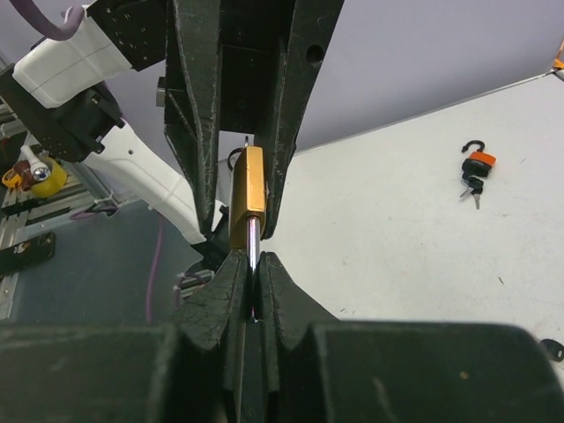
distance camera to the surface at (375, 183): 0.748 m
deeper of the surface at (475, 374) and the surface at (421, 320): the surface at (421, 320)
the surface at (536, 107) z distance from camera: 0.791 m
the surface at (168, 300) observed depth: 0.669 m
